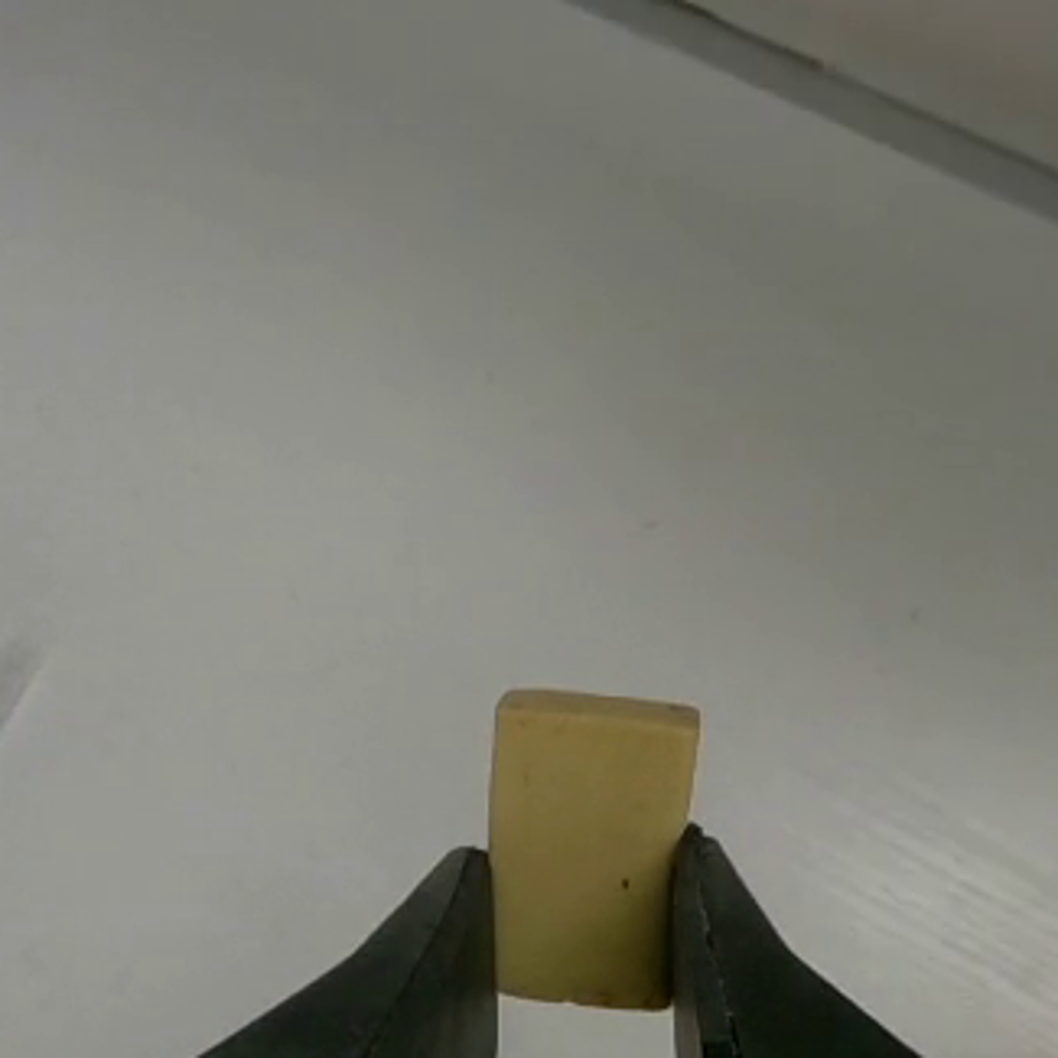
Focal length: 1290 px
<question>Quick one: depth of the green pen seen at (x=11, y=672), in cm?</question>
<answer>About 41.0cm</answer>
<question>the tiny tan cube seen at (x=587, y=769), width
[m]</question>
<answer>About 0.020m</answer>
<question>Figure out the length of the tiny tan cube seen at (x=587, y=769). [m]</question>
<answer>About 0.034m</answer>
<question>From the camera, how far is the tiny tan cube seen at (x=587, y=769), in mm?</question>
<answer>About 140mm</answer>
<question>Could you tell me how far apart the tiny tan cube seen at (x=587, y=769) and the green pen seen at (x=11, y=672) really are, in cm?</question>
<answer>About 33.3cm</answer>
